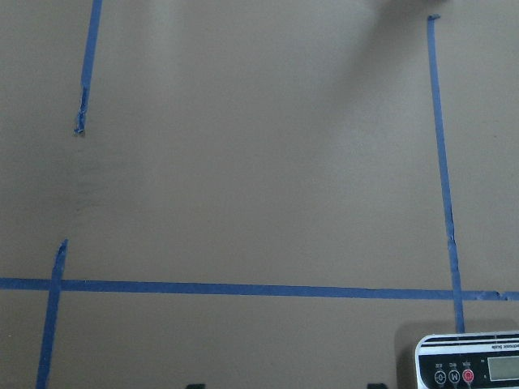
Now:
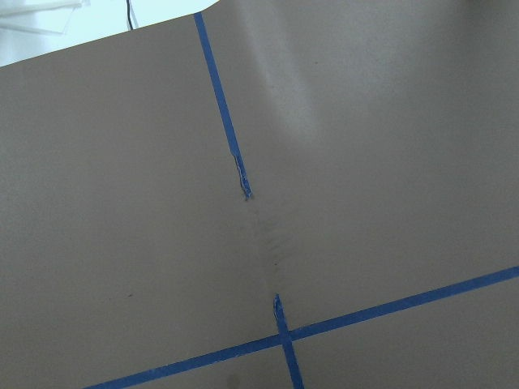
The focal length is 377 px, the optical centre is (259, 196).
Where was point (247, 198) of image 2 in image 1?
[77, 134]
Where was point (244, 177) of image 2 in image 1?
[83, 112]
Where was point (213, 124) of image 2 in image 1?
[75, 48]
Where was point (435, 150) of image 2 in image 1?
[282, 154]
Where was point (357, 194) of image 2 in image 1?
[190, 170]
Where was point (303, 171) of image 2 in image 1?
[147, 128]
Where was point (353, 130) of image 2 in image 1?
[214, 106]
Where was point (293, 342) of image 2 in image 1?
[61, 291]
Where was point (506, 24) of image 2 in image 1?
[398, 64]
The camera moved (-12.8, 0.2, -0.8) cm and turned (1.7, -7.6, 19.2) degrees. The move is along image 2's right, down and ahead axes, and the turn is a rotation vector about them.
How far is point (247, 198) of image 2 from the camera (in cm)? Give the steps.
Match in image 1: (77, 134)
Lens distortion: small
With the camera's turn undone = (77, 134) rotated by (-1.7, 7.6, -19.2) degrees = (127, 200)
Shift in x = 127 − 247 = -120 px
Pixels from centre = 127 − 259 = -132 px
Depth = (focal length × move right − pixels from centre × move ahead) ÷ shift = (377 × (-12.8) − (-132) × (-0.8)) ÷ (-120) = (-4825.6 − 105.6) ÷ (-120) = -4931.2 ÷ (-120) = 41.1 cm
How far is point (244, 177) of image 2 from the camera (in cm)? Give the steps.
Match in image 1: (83, 112)
Lens distortion: small
With the camera's turn undone = (83, 112) rotated by (-1.7, 7.6, -19.2) degrees = (126, 178)
Shift in x = 126 − 244 = -118 px
Pixels from centre = 126 − 259 = -133 px
Depth = (focal length × move right − pixels from centre × move ahead) ÷ shift = (377 × (-12.8) − (-133) × (-0.8)) ÷ (-118) = (-4825.6 − 106.4) ÷ (-118) = -4932 ÷ (-118) = 41.8 cm
